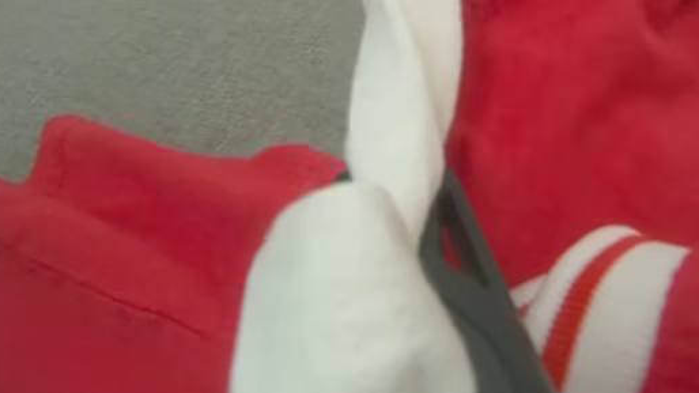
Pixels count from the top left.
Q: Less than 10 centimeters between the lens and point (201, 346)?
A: No
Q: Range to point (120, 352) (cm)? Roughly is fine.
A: Estimated at 18 centimeters.
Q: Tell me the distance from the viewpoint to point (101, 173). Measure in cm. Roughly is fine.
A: 22 centimeters, roughly.
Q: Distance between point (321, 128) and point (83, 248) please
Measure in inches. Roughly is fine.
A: About 3 inches apart.
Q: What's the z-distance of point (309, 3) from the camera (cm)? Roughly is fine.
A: Close to 31 centimeters.
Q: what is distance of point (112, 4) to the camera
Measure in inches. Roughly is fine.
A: 14 inches or so.
